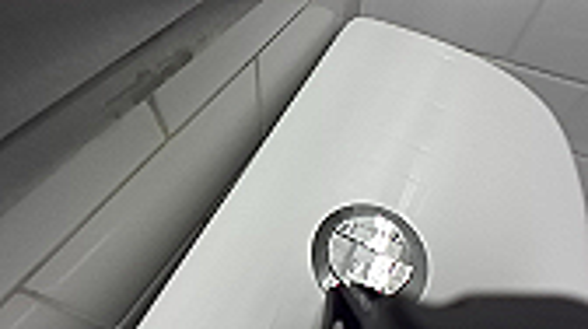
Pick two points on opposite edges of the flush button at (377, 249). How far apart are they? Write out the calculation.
Actual size ≈ 6.1 cm
Edges: (312, 242), (424, 255)
Apparent size = √((424 - 312)² + (255 - 242)²) = 113 px
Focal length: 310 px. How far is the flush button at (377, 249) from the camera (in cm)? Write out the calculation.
Distance = focal length × actual size / apparent size = 310 × 6.1 / 113 = 16.7 cm
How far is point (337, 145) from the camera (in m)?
0.224
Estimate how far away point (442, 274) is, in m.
0.166
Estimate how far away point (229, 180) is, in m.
0.239
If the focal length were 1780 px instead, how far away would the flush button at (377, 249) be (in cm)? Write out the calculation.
Distance = focal length × actual size / apparent size = 1780 × 6.1 / 113 = 96.1 cm
